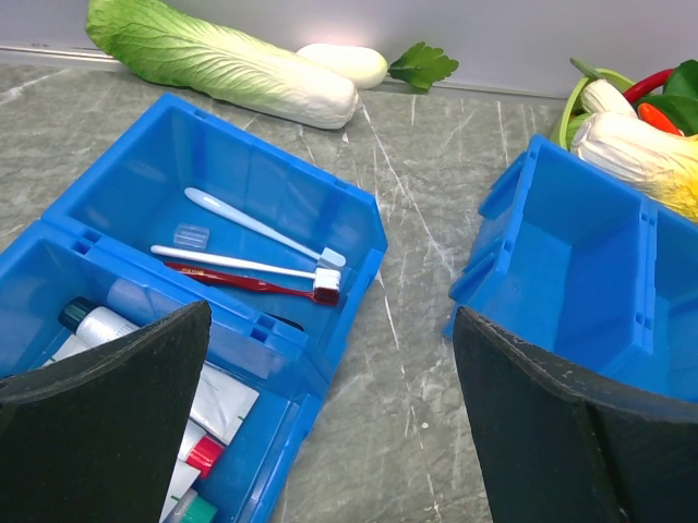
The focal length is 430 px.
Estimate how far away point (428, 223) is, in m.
0.524
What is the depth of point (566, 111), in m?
0.573
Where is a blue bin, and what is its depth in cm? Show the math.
Location: (85, 250)
Opposite edges: (30, 226), (331, 378)
Apparent span = sqrt((331 - 30)^2 + (378 - 226)^2) = 337 px
Actual span: about 23.9 cm
Depth = focal length * actual span / apparent span = 430 * 23.9 / 337 = 30.5 cm
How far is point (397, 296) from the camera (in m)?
0.467
